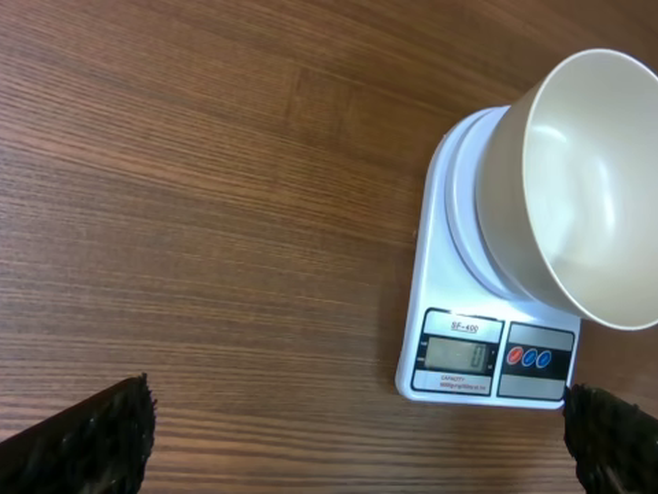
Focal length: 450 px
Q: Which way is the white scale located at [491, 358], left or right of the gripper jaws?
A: right
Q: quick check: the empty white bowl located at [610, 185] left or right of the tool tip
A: right
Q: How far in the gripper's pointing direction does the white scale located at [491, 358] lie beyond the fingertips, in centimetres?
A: 17.7
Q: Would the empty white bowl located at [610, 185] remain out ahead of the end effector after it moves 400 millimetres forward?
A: no
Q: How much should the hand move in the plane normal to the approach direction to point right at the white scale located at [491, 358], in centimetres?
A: right: 8.6 and down: 13.5
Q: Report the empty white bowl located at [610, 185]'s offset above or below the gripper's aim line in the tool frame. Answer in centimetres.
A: down: 3.2
